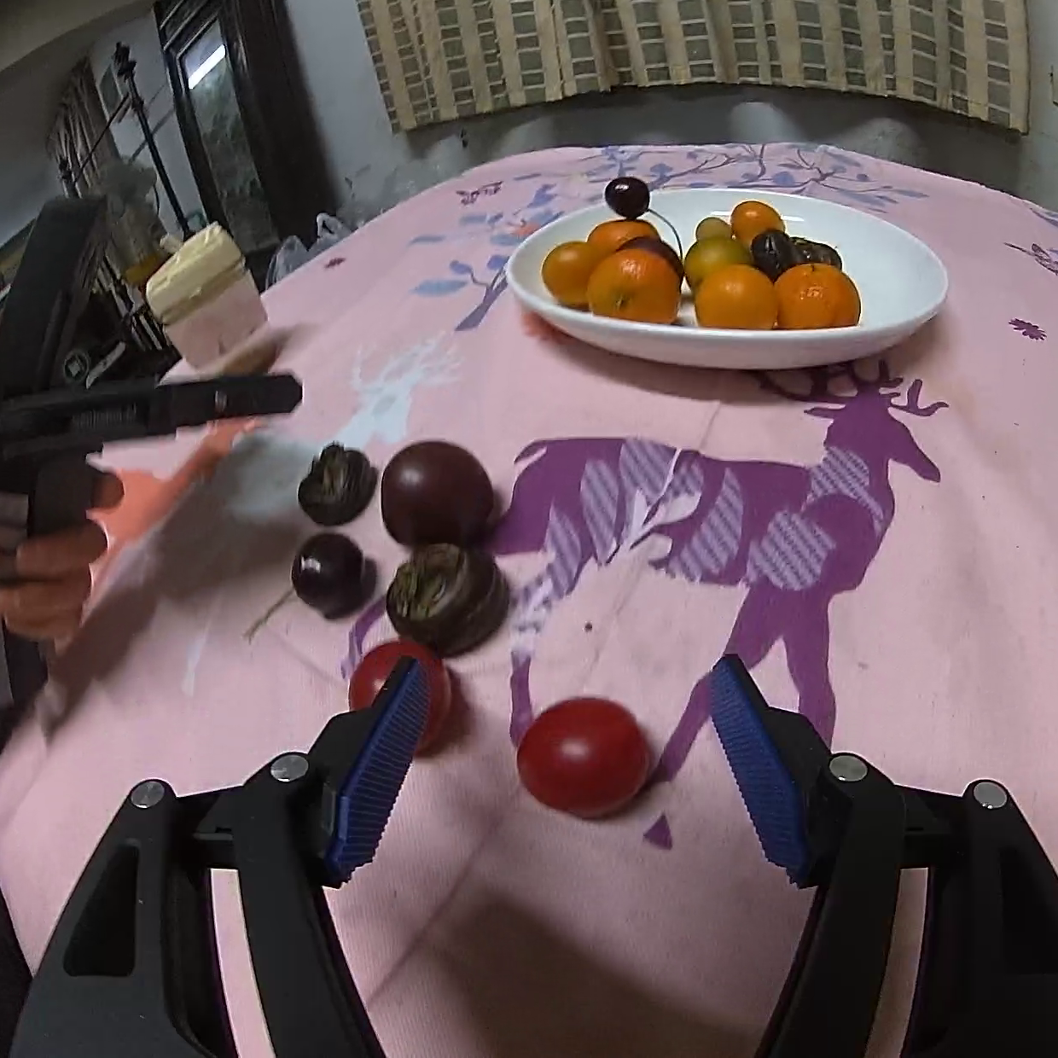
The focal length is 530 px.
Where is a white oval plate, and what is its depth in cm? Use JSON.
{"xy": [898, 274], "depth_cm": 23.9}
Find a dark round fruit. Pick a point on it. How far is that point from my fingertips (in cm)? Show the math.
Where the fingertips would meet: at (575, 674), depth: about 12.9 cm
Dark round fruit: at (438, 490), depth: about 16.6 cm
Forward = object depth - fingertip depth = 16.6 - 12.9 = 3.7 cm
Right of the fingertips: about -4.4 cm
Down from the fingertips: about -4.9 cm
Straight-line distance = sqrt(forward^2 + right^2 + down^2) = sqrt(3.7^2 + (-4.4)^2 + (-4.9)^2) = 7.6 cm
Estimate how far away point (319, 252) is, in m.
1.09
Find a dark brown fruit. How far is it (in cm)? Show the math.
Position in the image: (447, 601)
Edge pixels: (397, 570), (500, 623)
Apparent size = sqrt((500 - 397)^2 + (623 - 570)^2) = 116 px
Physical size: about 3.6 cm
Depth = focal length * physical size / apparent size = 530 * 3.6 / 116 = 16.4 cm
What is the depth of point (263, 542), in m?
0.21
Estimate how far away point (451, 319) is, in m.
0.31
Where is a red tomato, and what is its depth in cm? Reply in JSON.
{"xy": [584, 755], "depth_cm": 10.8}
